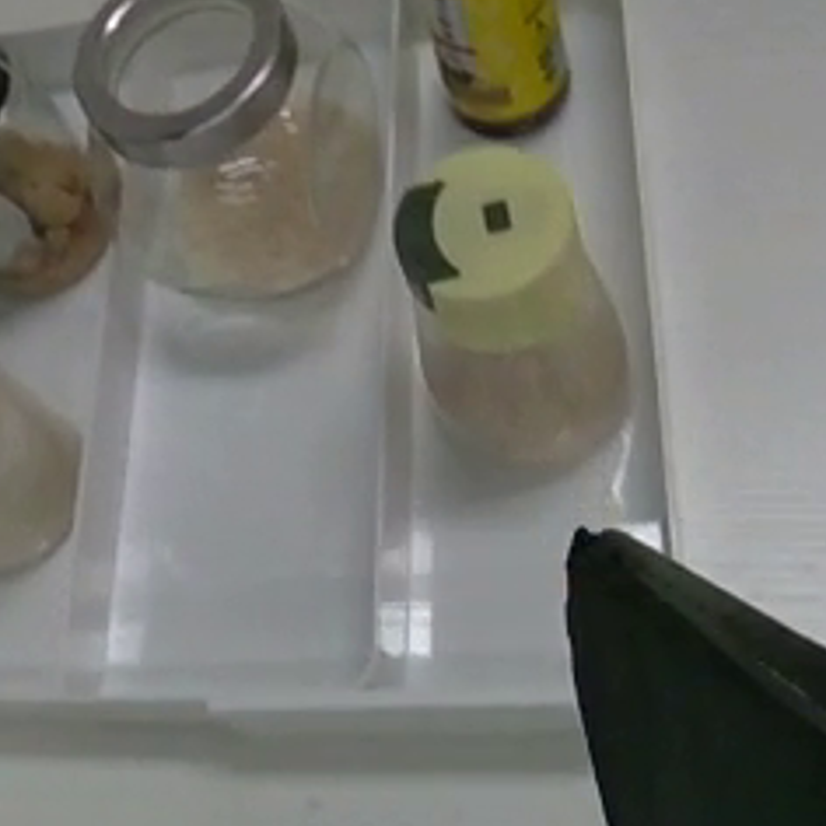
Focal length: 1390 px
Compared to 9 centimetres, is the cream bottle at (509,309) wider? Yes or no?
Answer: No.
What is the distance between the camera and the cream bottle at (509,309) (cm)?
Answer: 35.7 centimetres.
